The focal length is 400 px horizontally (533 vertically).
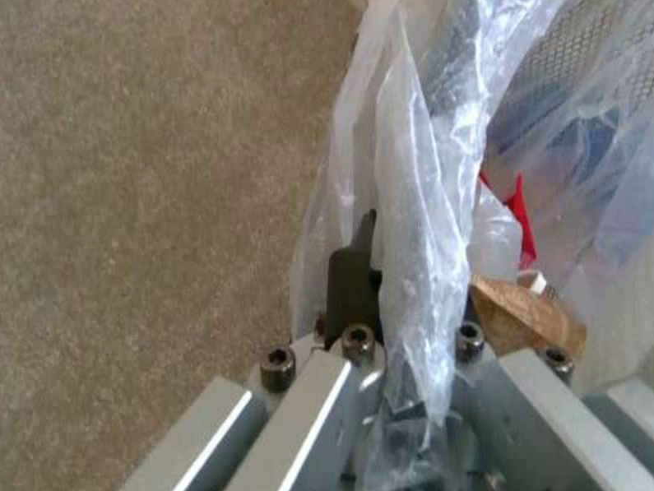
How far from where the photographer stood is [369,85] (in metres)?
0.142

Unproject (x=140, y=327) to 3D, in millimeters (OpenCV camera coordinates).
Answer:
(-164, 54, 362)

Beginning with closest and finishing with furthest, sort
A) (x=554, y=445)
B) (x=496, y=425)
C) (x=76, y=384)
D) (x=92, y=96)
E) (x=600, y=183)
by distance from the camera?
(x=554, y=445)
(x=496, y=425)
(x=600, y=183)
(x=76, y=384)
(x=92, y=96)

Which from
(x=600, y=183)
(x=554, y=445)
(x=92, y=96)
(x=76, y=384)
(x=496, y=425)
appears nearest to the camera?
(x=554, y=445)

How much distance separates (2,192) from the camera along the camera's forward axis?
384mm

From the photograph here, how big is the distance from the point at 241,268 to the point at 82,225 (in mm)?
148

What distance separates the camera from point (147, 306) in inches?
14.49

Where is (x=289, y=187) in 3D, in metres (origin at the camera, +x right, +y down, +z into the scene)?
(-0.038, -0.046, 0.426)

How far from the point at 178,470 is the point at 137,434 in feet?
1.008

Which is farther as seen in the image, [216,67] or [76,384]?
[216,67]

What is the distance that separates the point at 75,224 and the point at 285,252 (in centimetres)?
19.5

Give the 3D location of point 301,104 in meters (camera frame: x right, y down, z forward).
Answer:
(-0.029, -0.121, 0.460)

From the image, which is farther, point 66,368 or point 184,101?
point 184,101

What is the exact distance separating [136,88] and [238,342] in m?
0.236

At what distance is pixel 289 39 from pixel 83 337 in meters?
0.322

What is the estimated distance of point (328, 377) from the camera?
87 millimetres

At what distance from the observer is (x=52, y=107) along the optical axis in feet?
1.365

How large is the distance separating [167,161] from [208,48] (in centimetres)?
11.8

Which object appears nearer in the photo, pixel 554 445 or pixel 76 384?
pixel 554 445

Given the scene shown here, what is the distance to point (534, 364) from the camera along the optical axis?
8.6 centimetres

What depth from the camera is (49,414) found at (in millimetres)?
333

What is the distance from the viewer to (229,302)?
0.379 meters

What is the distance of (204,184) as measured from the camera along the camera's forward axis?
41.2 centimetres
